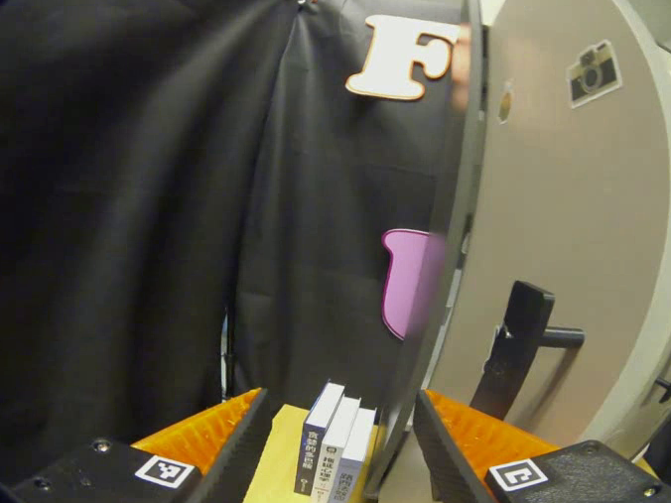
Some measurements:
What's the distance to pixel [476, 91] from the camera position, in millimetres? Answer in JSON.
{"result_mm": 282}
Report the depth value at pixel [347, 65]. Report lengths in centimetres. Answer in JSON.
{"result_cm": 65.5}
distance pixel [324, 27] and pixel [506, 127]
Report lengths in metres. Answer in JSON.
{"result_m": 0.734}
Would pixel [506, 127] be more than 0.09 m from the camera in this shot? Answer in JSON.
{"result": true}
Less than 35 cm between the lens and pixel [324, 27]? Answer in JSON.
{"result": false}
